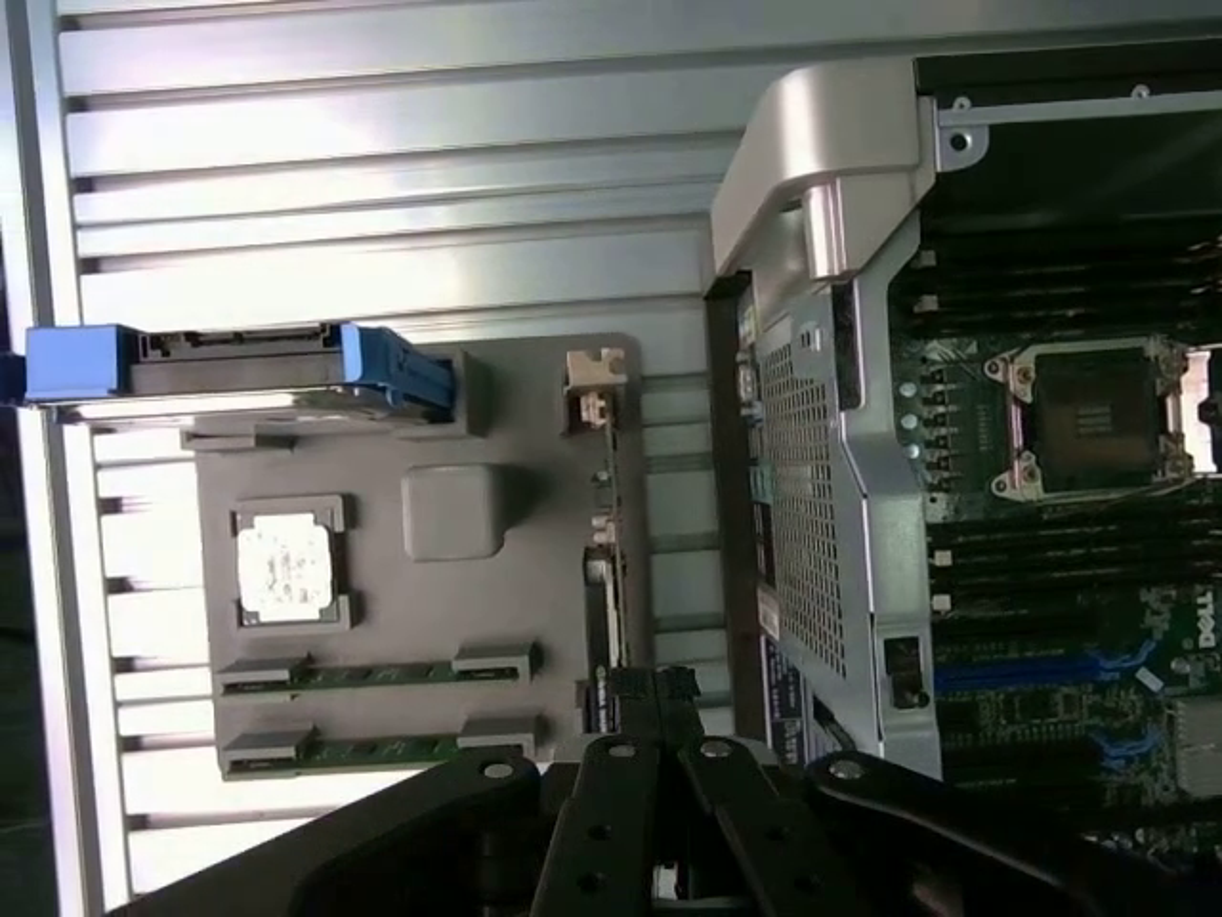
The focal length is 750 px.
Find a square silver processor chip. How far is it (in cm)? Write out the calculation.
Position in the image: (287, 574)
Endpoints: (285, 514), (285, 621)
Span in pixels = 621 - 514 = 107 px
True span ≈ 5.0 cm
Distance = focal length × true span / span in pixels = 750 × 5.0 / 107 = 35.0 cm
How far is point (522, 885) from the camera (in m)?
0.098
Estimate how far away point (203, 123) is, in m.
0.369
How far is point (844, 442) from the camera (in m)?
0.219
